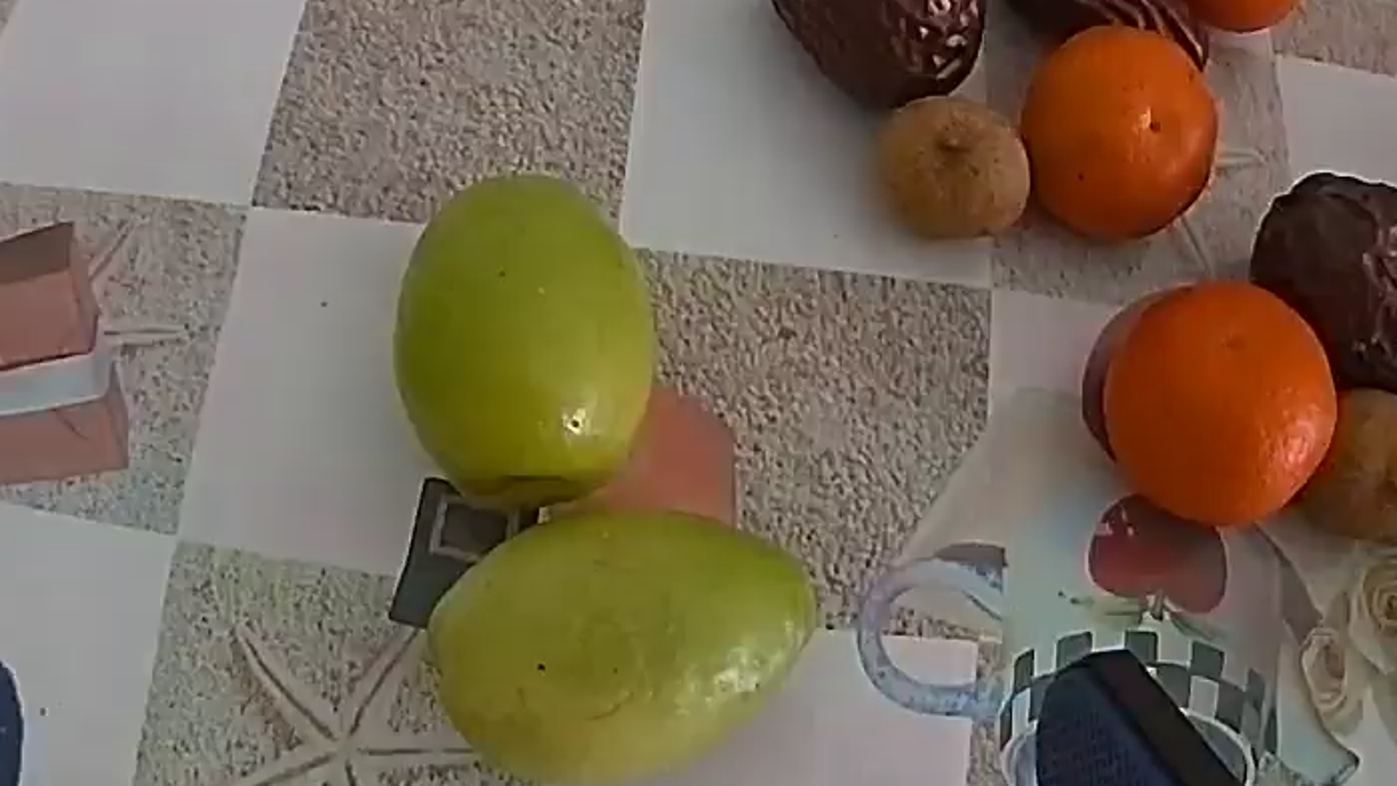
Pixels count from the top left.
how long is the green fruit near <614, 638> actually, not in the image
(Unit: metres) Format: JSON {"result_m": 0.051}
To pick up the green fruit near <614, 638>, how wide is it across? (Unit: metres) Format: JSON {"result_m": 0.035}
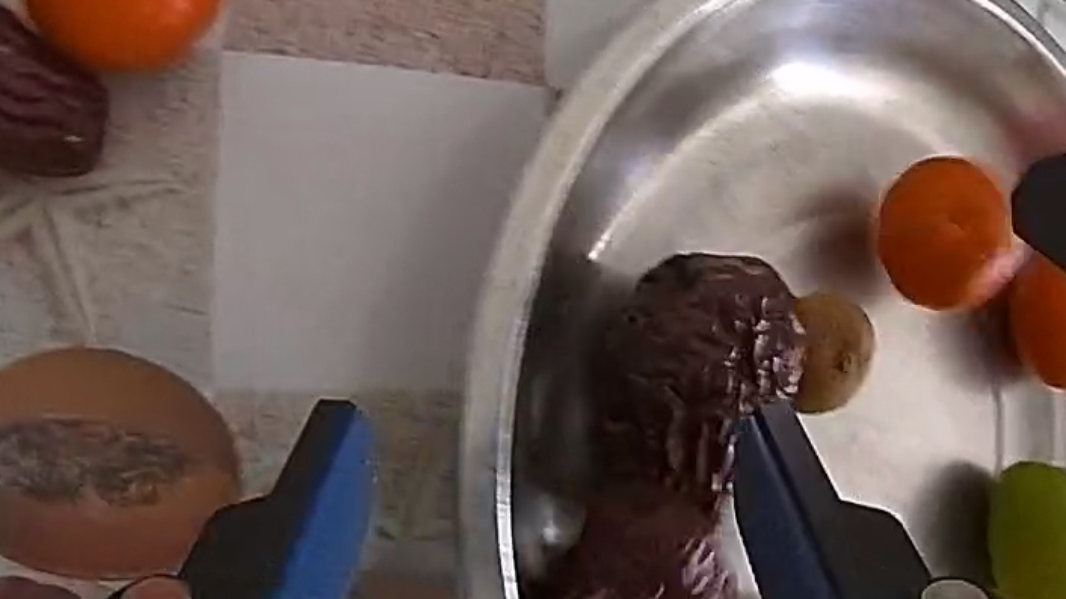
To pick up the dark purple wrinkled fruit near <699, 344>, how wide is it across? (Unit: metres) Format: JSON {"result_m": 0.033}
